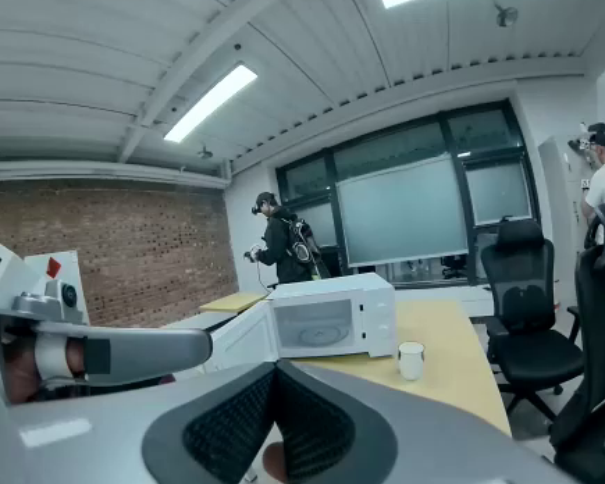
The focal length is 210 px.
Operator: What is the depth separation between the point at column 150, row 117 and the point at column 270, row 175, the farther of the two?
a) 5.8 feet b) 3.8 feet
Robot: a
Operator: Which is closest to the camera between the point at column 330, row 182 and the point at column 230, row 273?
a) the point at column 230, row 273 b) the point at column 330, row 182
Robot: b
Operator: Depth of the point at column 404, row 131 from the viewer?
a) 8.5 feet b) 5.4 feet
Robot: a
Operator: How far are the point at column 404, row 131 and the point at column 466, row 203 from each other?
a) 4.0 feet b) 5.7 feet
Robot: a
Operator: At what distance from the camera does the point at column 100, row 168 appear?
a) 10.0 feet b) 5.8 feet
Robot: b
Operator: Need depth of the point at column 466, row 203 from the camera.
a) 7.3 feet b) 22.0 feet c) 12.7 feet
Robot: a
